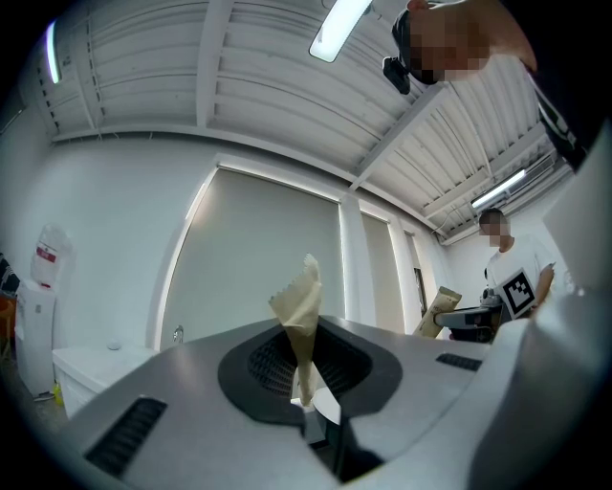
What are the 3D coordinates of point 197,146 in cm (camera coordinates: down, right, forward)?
(-110.3, -122.5, 119.8)

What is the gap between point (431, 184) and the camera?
6.480 ft

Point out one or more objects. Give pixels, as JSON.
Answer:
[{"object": "tan paper-wrapped toothbrush", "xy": [301, 307]}]

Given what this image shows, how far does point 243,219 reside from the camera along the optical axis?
131.9cm

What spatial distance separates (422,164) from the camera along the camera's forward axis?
1.68 m

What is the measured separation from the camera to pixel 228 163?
4.606ft

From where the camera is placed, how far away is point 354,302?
4.487 ft

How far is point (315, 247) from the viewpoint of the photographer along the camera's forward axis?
1561 millimetres

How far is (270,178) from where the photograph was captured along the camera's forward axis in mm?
1622

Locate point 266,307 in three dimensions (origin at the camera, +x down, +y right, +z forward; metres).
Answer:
(0.513, -0.334, 1.108)

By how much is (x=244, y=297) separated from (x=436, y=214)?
385.2 centimetres

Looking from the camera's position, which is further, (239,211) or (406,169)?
(406,169)

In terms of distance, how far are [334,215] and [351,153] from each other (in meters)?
0.88

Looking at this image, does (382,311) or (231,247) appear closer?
(231,247)

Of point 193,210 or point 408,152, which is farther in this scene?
point 408,152

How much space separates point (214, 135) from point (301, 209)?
1307mm

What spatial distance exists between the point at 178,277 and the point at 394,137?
252.8cm

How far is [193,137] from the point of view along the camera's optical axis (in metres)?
1.22
